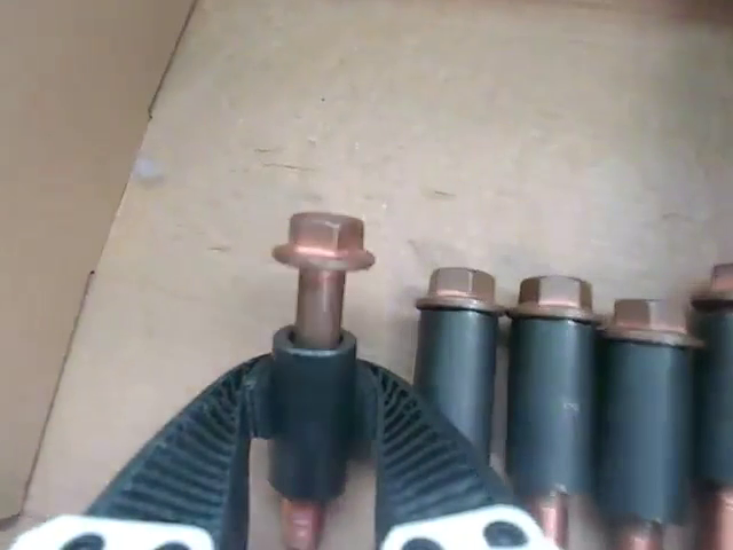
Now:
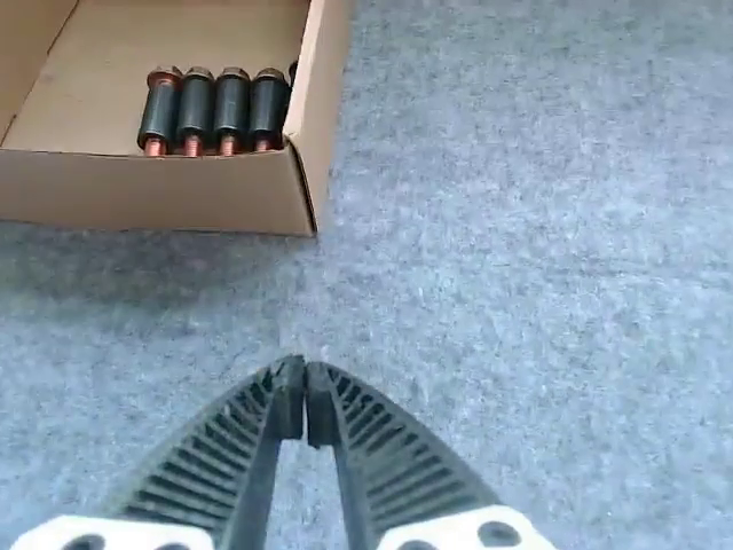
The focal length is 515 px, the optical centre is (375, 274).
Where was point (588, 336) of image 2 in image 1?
out of view
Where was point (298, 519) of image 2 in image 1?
out of view
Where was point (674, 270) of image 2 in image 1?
out of view
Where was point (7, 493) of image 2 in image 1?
out of view
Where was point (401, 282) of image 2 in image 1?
out of view
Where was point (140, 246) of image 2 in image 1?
out of view
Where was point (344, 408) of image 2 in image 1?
on the gripper
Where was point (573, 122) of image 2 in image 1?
out of view
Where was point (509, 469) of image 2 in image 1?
out of view
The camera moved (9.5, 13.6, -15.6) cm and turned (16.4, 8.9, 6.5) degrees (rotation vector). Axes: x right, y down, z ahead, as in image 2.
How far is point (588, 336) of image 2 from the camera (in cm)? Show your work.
Same point in image 1: out of view, so can't triangulate
Estimated depth ≈ 20.8 cm
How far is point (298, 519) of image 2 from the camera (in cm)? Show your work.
Same point in image 1: out of view, so can't triangulate
Estimated depth ≈ 18.3 cm
